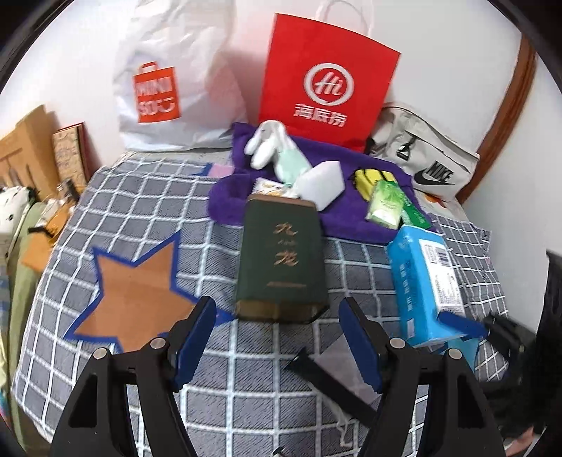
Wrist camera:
dist the spot at pixel (401, 345) to the green box located at (281, 256)?
[A] 27.1 cm
[B] 12.8 cm
B
The spot at pixel (356, 386) vs the spot at pixel (401, 345), which is nearer the lens?
[A] the spot at pixel (356, 386)
[B] the spot at pixel (401, 345)
B
What's nearer the camera in this picture, the spot at pixel (344, 71) or the spot at pixel (312, 289)?
[A] the spot at pixel (312, 289)
[B] the spot at pixel (344, 71)
A
Need depth of the green box located at (281, 256) from the camera.
[A] 27.7 cm
[B] 18.5 cm
B
